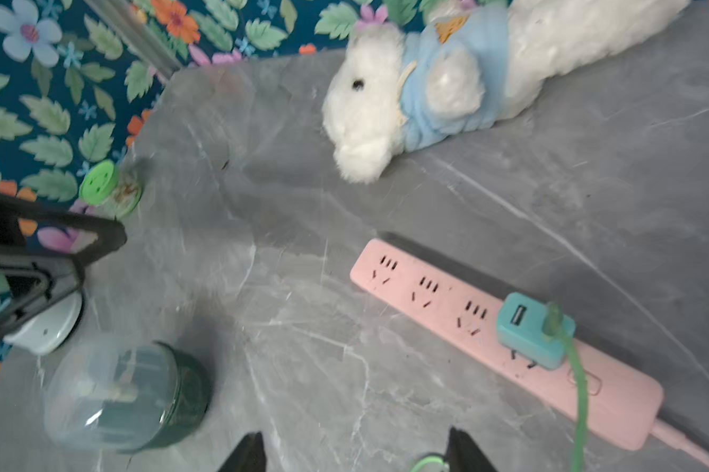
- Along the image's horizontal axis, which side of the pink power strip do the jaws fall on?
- Left
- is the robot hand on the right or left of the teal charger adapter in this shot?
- Left
